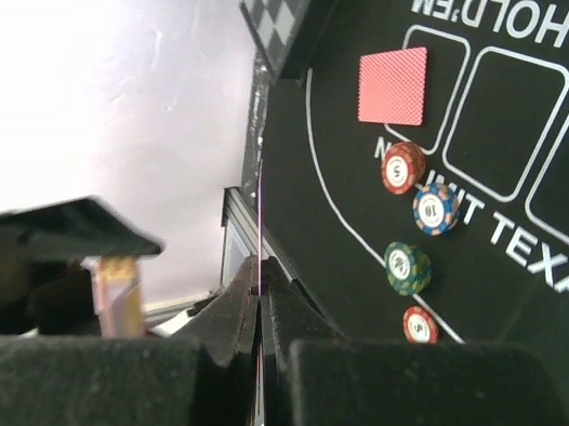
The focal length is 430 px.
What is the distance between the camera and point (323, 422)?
30 mm

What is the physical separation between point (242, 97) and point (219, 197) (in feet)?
0.716

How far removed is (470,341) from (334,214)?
209 millimetres

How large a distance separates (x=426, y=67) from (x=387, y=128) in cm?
6.9

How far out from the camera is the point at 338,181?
0.493 m

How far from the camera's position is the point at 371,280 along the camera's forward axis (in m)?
0.459

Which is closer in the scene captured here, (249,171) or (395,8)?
(395,8)

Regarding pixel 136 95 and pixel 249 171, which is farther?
pixel 249 171

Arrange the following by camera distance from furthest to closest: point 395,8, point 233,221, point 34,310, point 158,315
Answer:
point 158,315, point 233,221, point 395,8, point 34,310

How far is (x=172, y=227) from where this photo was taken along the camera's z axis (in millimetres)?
844

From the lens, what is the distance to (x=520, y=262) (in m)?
0.301

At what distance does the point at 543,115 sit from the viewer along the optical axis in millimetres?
273

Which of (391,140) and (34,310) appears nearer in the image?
(34,310)

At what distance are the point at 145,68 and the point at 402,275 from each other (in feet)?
1.653

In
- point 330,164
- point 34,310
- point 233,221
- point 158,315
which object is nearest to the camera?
point 34,310

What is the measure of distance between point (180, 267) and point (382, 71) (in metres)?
0.653

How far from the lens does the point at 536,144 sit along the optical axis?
11.01 inches

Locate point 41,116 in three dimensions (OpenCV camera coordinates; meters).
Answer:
(-0.369, -0.147, 0.623)

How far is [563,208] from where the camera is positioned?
270 millimetres

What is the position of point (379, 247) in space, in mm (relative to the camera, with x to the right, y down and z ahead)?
(97, 35, 440)

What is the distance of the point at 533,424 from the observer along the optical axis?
3.1 centimetres

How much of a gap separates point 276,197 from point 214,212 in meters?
0.252

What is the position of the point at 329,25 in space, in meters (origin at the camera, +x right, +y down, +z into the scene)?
(0.049, -0.206, 0.464)
